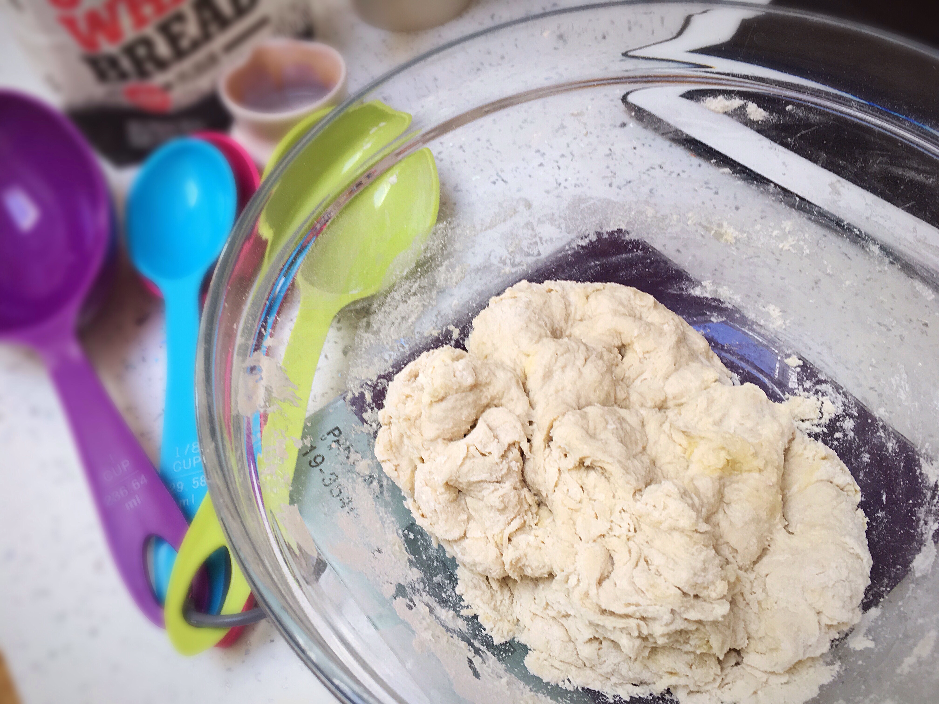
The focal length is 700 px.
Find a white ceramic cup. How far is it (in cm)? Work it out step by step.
Pixel: (274, 78)
Edge pixels: (231, 130), (331, 47)
Span in pixels = √((331 - 231)² + (130 - 47)²) = 130 px
Actual span ≈ 3.7 cm
Depth = focal length × actual span / span in pixels = 700 × 3.7 / 130 = 19.9 cm
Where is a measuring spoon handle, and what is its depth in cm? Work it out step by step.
Pixel: (114, 471)
Edge pixels: (64, 339), (162, 623)
Span in pixels = √((162 - 64)² + (623 - 339)²) = 300 px
Actual span ≈ 7.5 cm
Depth = focal length × actual span / span in pixels = 700 × 7.5 / 300 = 17.5 cm
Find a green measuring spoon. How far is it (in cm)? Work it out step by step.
Pixel: (375, 266)
Edge pixels: (184, 652), (391, 112)
Span in pixels = √((391 - 184)² + (652 - 112)²) = 578 px
Actual span ≈ 13.5 cm
Depth = focal length × actual span / span in pixels = 700 × 13.5 / 578 = 16.3 cm
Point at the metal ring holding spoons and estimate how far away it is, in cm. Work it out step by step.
Pixel: (221, 618)
Edge pixels: (182, 617), (266, 618)
Span in pixels = √((266 - 182)² + (618 - 617)²) = 84 px
Actual span ≈ 1.8 cm
Depth = focal length × actual span / span in pixels = 700 × 1.8 / 84 = 15.0 cm
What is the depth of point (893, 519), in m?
0.150
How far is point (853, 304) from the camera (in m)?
0.167
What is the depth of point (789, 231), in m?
0.171
